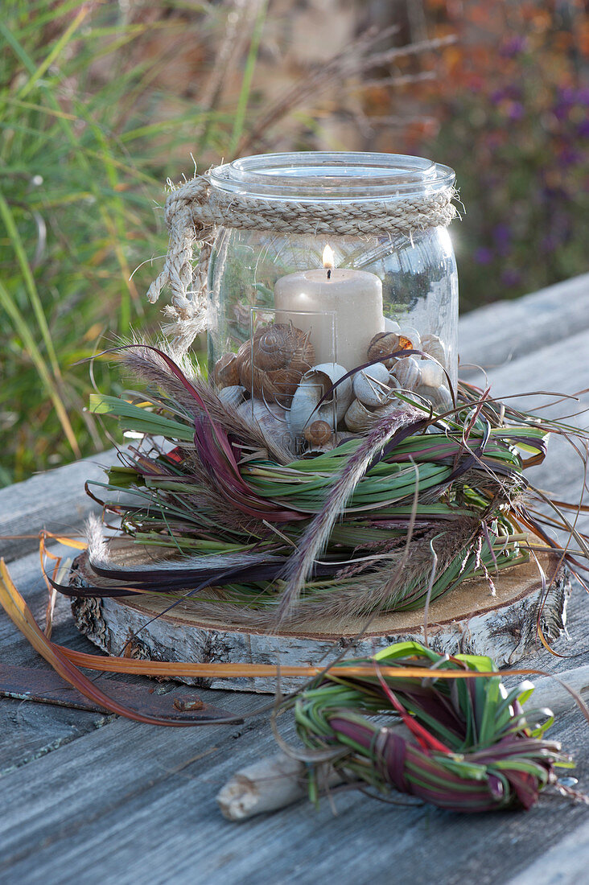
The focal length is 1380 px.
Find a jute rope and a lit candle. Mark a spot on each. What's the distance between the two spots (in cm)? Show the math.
Jute rope: at (266, 215), depth: about 77.0 cm
Lit candle: at (336, 308), depth: about 77.2 cm
Offset in the image plane: about 6.5 cm
Depth offset = 77.2 - 77.0 = 0.2 cm
Straight-line distance = sqrt(offset in the image plane^2 + depth offset^2) = sqrt(6.5^2 + 0.2^2) = 6.5 cm
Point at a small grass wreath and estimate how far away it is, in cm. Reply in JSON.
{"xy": [437, 733], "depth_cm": 64.7}
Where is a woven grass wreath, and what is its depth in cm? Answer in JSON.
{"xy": [315, 504], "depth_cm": 73.0}
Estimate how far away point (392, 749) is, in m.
0.61
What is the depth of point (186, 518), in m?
0.78
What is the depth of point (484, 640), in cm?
73.5
